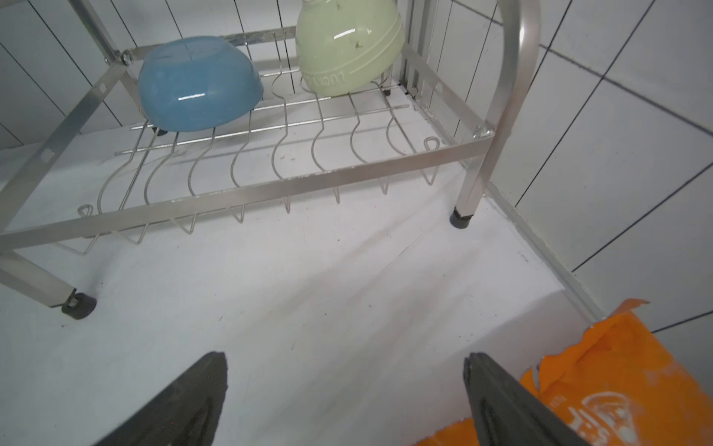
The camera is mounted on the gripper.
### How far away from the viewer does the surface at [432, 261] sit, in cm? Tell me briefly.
Close to 20.2 centimeters.

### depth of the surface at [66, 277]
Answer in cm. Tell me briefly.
Approximately 21.1 centimeters.

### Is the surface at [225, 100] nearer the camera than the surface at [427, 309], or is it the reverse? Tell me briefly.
The surface at [427, 309].

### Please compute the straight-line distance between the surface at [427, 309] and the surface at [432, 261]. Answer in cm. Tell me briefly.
approx 3.9 centimeters

